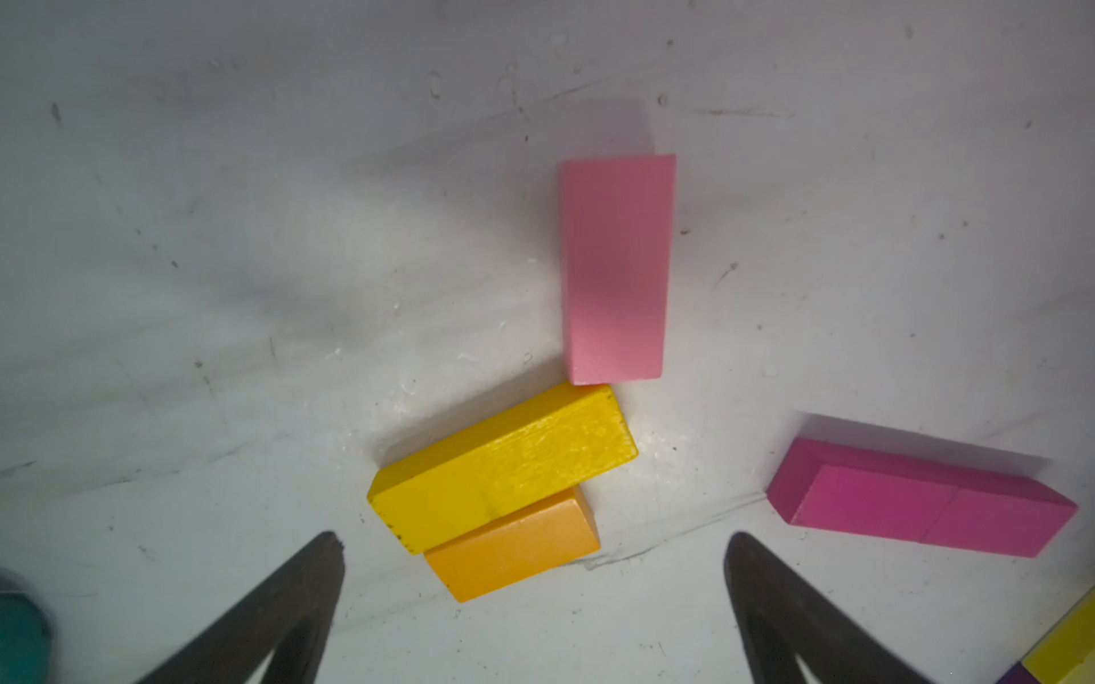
Q: Teleop here, how wide is the yellow block at (x=560, y=438) so I can set the jaws? In mm, please. Format: JSON
A: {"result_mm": 32}
Q: Edge to edge, how wide is the pink block at (x=613, y=193)? In mm, please. Format: JSON
A: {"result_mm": 29}
Q: Distance of the orange block at (x=545, y=535) relative to the yellow block at (x=560, y=438)? In mm, please. Format: JSON
A: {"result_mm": 40}
Q: In actual size, not how it looks in the picture, is the yellow block at (x=560, y=438) or the orange block at (x=545, y=535) bigger? Format: JSON
A: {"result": "yellow block"}
Q: nearer the camera? the magenta block at (x=838, y=488) or the pink block at (x=613, y=193)
Format: JSON
A: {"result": "pink block"}
Q: Next: overall length of the pink block at (x=613, y=193). In mm, please. Format: JSON
A: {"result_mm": 59}
